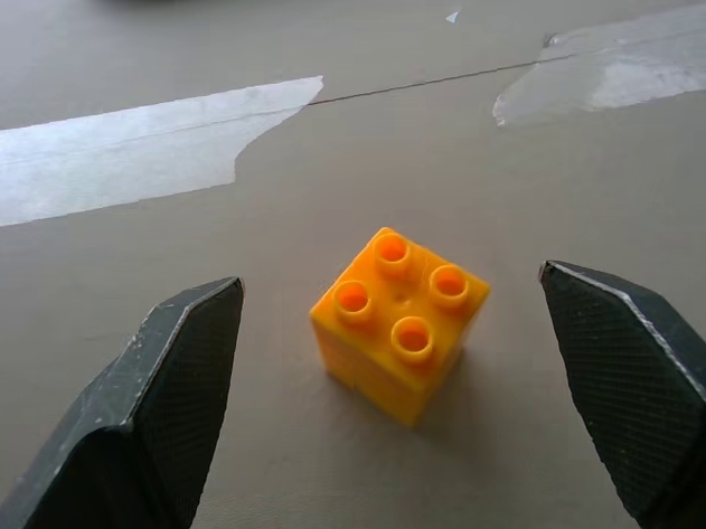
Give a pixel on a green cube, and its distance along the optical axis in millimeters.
I'd need a view that shows the green cube, and this one doesn't.

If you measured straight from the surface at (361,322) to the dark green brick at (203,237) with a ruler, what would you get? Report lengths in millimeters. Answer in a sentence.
I don't see the dark green brick anywhere in the frame.

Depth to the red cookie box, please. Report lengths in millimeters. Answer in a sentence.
I can't find the red cookie box in this picture.

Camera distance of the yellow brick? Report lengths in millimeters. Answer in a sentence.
Relative to the camera, the yellow brick sits at a depth of 98 mm.

